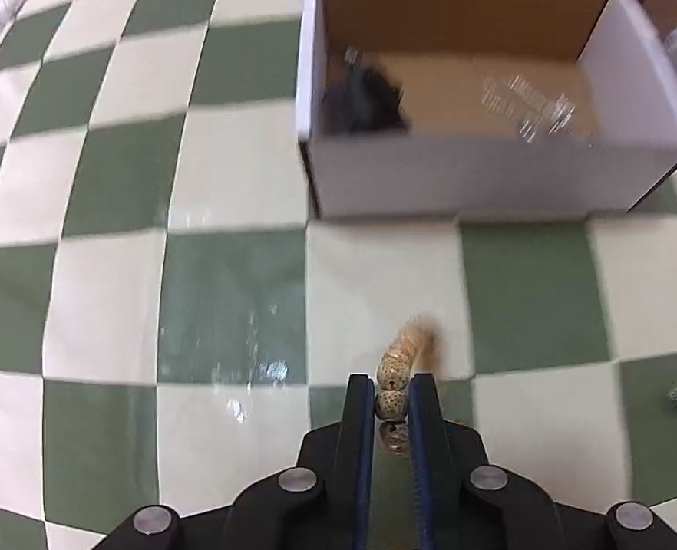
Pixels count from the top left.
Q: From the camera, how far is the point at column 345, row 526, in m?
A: 0.070 m
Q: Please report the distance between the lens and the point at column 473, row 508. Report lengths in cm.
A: 7.1 cm
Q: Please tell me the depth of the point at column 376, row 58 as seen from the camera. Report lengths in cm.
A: 26.0 cm
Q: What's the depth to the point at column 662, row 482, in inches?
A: 7.0 in
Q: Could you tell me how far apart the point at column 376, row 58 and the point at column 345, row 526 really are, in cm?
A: 25.7 cm
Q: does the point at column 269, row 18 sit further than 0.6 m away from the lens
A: No
